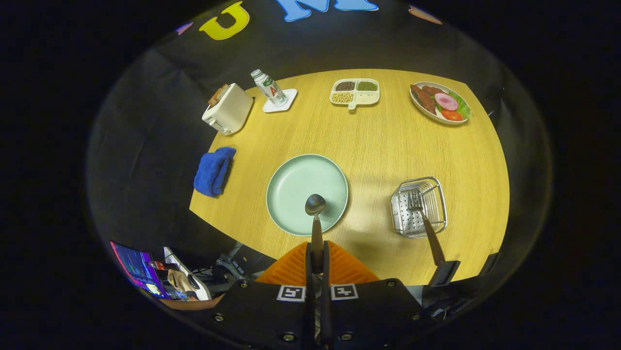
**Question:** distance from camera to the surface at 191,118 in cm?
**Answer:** 79 centimetres

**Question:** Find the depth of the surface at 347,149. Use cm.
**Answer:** 39 centimetres

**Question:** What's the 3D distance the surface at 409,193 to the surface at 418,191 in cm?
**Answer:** 2 centimetres

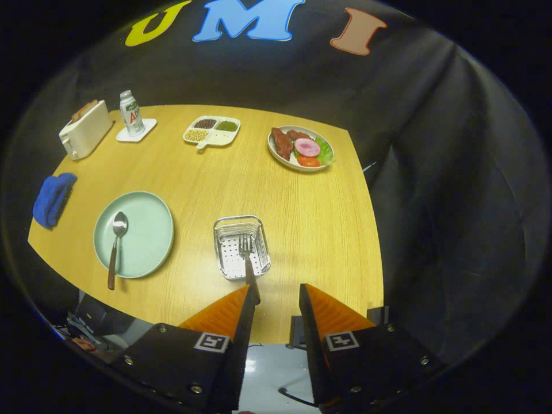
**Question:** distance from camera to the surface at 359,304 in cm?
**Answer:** 32 centimetres

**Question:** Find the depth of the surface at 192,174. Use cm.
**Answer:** 43 centimetres

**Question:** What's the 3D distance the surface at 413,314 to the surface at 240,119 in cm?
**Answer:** 85 centimetres

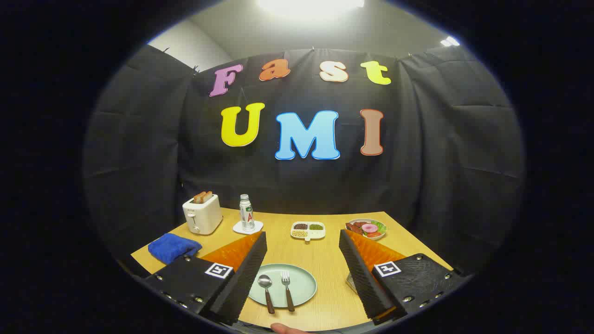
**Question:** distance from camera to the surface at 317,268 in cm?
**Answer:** 41 centimetres

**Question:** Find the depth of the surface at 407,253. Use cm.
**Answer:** 40 centimetres

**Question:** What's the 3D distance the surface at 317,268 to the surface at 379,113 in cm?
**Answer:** 96 centimetres

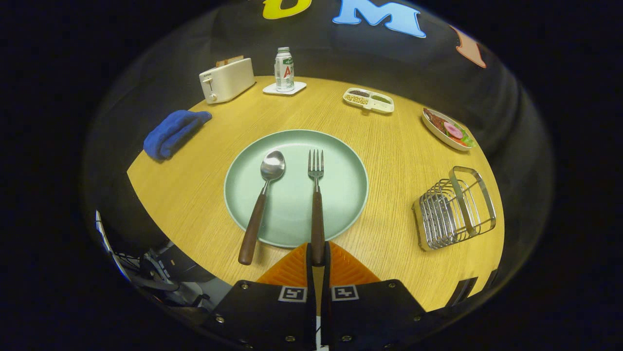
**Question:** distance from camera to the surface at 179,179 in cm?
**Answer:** 24 centimetres

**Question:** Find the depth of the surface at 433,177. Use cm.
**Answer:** 25 centimetres

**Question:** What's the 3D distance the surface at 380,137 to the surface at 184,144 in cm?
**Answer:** 49 centimetres

